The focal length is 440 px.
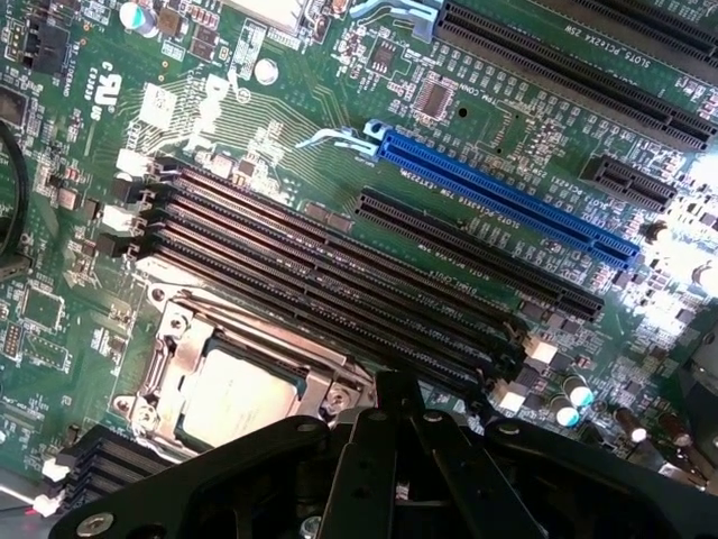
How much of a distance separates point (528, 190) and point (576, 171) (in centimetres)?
1.6

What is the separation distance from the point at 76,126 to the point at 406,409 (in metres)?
0.154

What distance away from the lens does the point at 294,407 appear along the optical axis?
174mm

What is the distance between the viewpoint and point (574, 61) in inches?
5.05

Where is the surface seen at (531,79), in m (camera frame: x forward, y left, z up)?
(0.138, -0.054, 0.061)

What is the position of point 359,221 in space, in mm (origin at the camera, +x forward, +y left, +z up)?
(159, 0, 19)

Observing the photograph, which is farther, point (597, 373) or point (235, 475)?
point (597, 373)

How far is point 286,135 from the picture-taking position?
0.504ft

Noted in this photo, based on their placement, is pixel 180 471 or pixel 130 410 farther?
pixel 130 410

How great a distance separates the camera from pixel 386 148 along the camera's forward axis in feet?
0.460

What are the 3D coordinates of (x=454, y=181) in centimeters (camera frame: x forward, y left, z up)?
(14.1, -3.1, 3.0)

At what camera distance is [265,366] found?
0.566 feet

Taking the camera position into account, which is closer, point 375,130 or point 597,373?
point 375,130

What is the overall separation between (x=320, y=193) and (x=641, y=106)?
0.340 ft

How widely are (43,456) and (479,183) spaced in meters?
0.228

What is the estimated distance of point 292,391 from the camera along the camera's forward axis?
172mm

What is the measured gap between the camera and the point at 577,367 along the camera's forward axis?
0.164 metres

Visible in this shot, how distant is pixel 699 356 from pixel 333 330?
13.2 centimetres

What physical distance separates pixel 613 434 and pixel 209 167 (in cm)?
18.3

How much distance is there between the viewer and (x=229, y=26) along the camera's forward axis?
0.146m

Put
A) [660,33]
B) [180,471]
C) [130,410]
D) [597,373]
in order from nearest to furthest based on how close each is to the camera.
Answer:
[180,471], [660,33], [597,373], [130,410]

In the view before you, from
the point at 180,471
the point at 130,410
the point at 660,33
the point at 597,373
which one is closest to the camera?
the point at 180,471

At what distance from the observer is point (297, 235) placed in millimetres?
158
